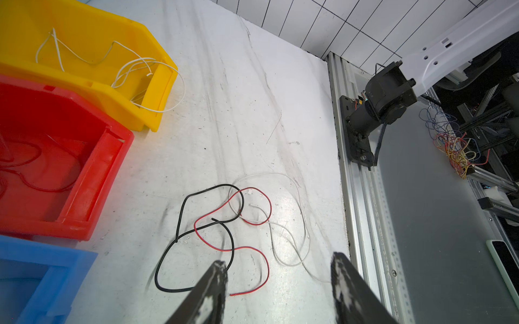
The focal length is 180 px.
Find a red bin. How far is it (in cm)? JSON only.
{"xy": [63, 145], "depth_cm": 21.2}
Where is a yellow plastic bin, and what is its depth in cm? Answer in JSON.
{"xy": [87, 28], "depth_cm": 22.9}
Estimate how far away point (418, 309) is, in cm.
31.3
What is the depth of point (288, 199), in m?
0.304
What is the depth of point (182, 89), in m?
0.311
